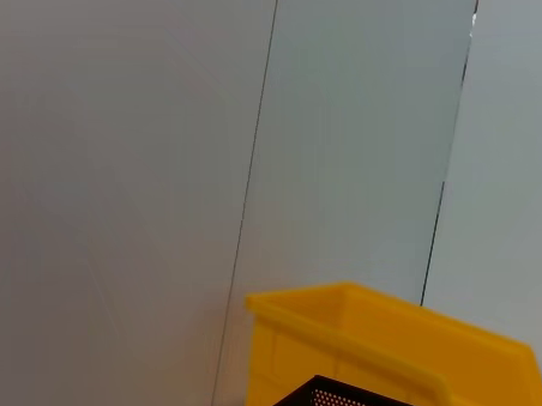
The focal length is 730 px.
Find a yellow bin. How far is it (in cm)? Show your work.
Pixel: (474, 379)
Edges: (251, 363), (537, 369)
Size in pixels = sqrt((537 - 251)**2 + (369 - 363)**2) = 286 px
Real size ~ 22.3 cm
Depth = focal length * real size / size in pixels = 730 * 22.3 / 286 = 56.9 cm
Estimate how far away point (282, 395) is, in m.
0.56
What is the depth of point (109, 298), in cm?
50.8
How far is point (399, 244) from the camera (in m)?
0.89
